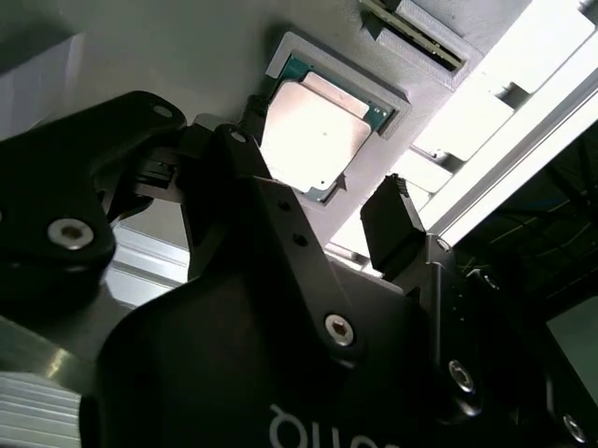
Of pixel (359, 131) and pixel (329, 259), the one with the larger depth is pixel (359, 131).
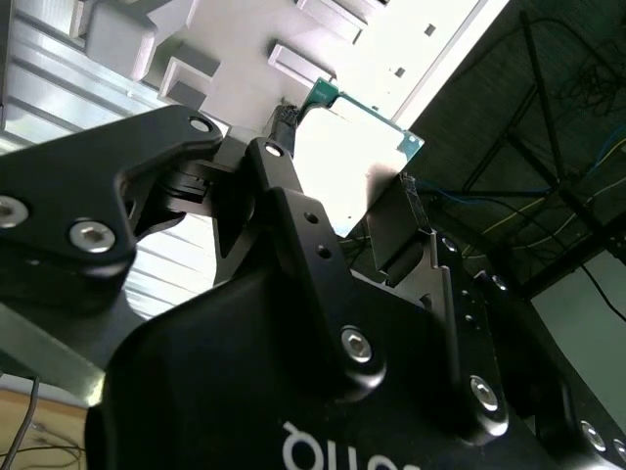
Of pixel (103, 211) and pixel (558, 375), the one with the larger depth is pixel (558, 375).
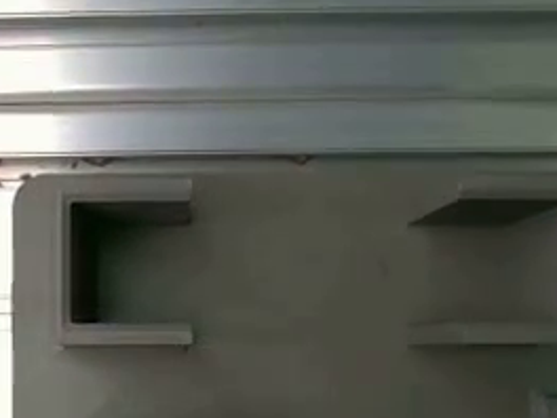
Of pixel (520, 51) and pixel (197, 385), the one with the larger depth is pixel (520, 51).
